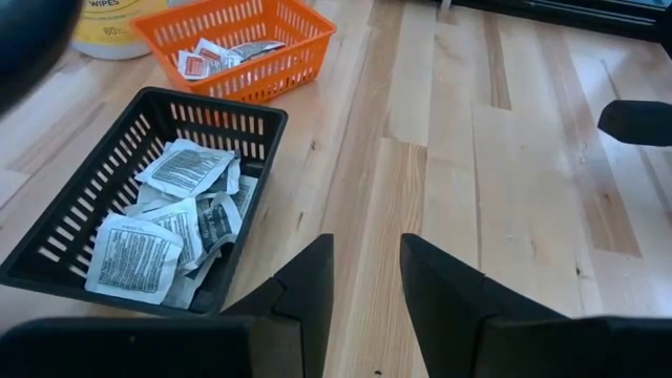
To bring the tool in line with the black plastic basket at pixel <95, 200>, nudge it left.
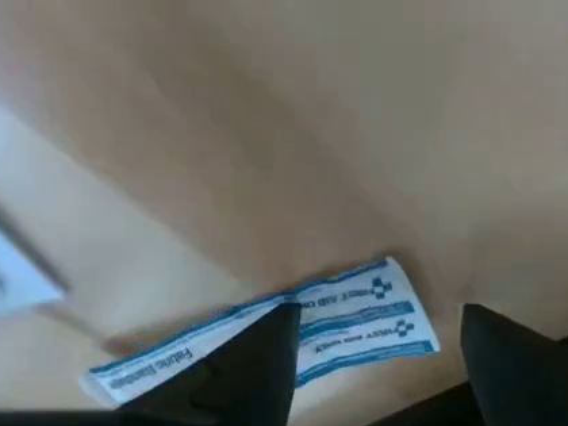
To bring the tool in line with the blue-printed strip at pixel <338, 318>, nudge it left.
